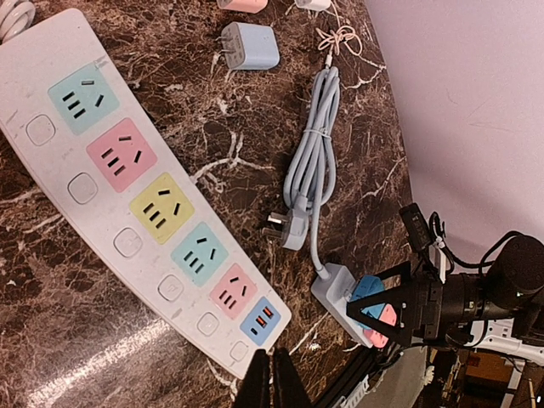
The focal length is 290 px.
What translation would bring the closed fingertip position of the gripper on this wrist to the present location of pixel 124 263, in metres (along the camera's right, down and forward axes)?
(-0.086, -0.019, 0.065)

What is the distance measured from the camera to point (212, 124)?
232mm

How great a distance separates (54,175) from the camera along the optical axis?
0.129m

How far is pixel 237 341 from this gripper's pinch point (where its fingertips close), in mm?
134

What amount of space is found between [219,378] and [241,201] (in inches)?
6.54

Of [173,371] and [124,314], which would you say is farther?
[173,371]

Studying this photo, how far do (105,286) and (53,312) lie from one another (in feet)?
0.141

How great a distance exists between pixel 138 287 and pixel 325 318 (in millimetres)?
251

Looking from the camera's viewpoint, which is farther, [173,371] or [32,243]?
[173,371]

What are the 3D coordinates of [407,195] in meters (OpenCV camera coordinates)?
(0.276, -0.019, 0.518)

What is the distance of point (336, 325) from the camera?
0.358 meters

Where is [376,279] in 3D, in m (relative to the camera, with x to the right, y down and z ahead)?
(0.138, 0.092, 0.336)

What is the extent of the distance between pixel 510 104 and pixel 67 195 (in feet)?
2.126

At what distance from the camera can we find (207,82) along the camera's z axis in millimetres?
228

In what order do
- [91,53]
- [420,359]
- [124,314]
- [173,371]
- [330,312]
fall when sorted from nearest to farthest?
[91,53] < [124,314] < [173,371] < [330,312] < [420,359]

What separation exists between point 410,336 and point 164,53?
335 mm

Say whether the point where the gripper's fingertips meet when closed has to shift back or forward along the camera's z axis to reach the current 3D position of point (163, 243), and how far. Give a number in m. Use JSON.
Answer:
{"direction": "forward", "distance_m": 0.082}

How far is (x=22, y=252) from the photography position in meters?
0.136

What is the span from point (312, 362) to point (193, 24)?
39.0 centimetres

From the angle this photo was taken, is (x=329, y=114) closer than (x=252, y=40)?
No

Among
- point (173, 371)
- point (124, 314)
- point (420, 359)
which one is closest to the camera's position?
point (124, 314)

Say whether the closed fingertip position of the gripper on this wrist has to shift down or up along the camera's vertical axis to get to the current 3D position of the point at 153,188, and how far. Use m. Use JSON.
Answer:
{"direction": "up", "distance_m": 0.064}

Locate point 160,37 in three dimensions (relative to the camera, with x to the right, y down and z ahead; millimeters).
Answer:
(-83, -133, 196)

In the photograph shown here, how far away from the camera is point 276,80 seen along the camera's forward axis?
282 millimetres

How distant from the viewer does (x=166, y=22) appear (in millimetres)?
197

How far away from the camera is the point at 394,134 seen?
0.479m

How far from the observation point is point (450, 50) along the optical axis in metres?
0.427
